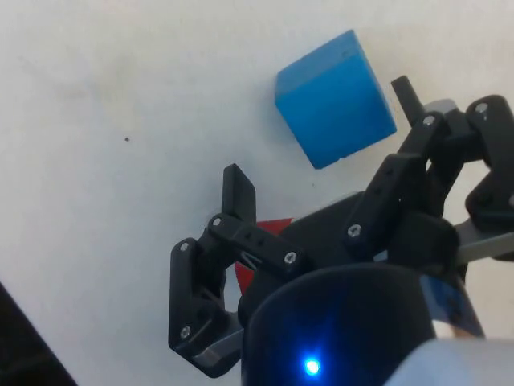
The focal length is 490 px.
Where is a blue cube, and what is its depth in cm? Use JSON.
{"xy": [331, 102], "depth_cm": 25.6}
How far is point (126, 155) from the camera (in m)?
0.340
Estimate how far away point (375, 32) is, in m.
0.284
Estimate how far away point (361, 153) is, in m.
0.323
